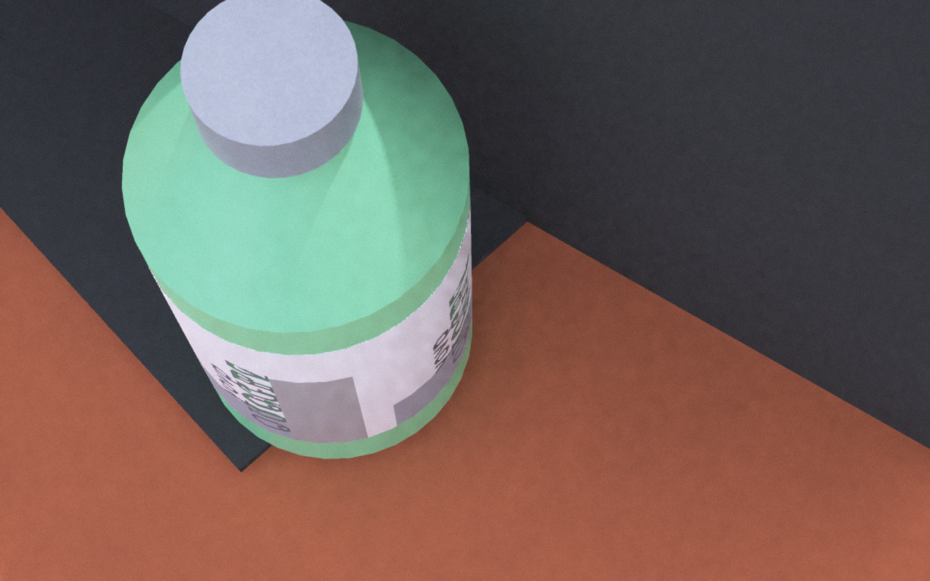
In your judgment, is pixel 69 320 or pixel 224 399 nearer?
pixel 224 399

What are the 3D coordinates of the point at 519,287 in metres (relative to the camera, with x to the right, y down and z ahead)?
(0.014, -0.001, 0.403)

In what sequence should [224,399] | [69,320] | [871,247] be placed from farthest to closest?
[69,320] > [224,399] > [871,247]

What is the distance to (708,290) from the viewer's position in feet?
1.250

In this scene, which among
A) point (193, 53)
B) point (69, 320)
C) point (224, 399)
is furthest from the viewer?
point (69, 320)

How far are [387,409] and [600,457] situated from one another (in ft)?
0.198

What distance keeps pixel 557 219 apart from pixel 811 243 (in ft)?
0.272

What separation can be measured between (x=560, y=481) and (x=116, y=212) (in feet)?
0.433

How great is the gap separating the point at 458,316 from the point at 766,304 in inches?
2.92

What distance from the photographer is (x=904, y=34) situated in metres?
0.251

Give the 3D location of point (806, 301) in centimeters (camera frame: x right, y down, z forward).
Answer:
(7.6, 0.3, 35.6)

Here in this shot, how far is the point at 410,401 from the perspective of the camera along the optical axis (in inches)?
14.23

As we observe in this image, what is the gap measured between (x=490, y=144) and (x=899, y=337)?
0.105 m

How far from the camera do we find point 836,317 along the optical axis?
0.354 metres

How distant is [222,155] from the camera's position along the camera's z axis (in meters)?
0.275

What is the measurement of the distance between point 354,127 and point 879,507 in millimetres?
177

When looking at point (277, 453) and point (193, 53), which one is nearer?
point (193, 53)

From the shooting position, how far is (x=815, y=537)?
38.0 cm

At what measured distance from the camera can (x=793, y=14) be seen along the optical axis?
0.865ft

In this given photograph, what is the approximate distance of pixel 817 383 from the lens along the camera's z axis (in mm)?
393

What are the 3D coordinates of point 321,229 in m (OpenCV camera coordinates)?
(-0.026, -0.011, 0.286)

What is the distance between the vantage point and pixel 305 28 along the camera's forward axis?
0.272 meters
